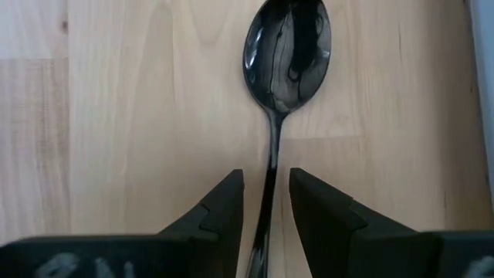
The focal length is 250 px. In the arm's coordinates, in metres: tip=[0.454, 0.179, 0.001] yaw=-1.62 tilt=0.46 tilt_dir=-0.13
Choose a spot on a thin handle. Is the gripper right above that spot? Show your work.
Thin handle: pixel (272, 155)
Spot straight below the gripper: (268, 179)
Gap right in the image ≈ 0.001 m
Gap up in the image ≈ 0.011 m
Image right, in the arm's axes = (cos(yaw), sin(yaw)) = (cos(-1.62), sin(-1.62)) = (-0.049, -0.999)
Image up, in the arm's axes = (-sin(yaw), cos(yaw)) = (0.999, -0.049)
Move = gap right · image right + gap up · image up = 0.001 · (-0.049, -0.999) + 0.011 · (0.999, -0.049) = (0.011, -0.002) m
Goal = tip + move = (0.454, 0.179) + (0.011, -0.002) = (0.465, 0.177) m
Distance to move = √(0.011² + (-0.002)²) = 0.011 m
Lined up (within 0.02 m)? 0.011 < 0.02, so yes
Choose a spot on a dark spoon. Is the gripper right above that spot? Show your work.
Dark spoon: pixel (287, 46)
Spot straight below the gripper: (268, 179)
Gap right in the image ≈ 0.007 m
Gap up in the image ≈ 0.058 m
Image right, in the arm's axes = (cos(yaw), sin(yaw)) = (cos(-1.62), sin(-1.62)) = (-0.049, -0.999)
Image up, in the arm's axes = (-sin(yaw), cos(yaw)) = (0.999, -0.049)
Move = gap right · image right + gap up · image up = 0.007 · (-0.049, -0.999) + 0.058 · (0.999, -0.049) = (0.058, -0.010) m
Goal = tip + move = (0.454, 0.179) + (0.058, -0.010) = (0.512, 0.169) m
Distance to move = √(0.058² + (-0.010)²) = 0.059 m
Lined up (within 0.02 m)? 0.059 ≥ 0.02, so no
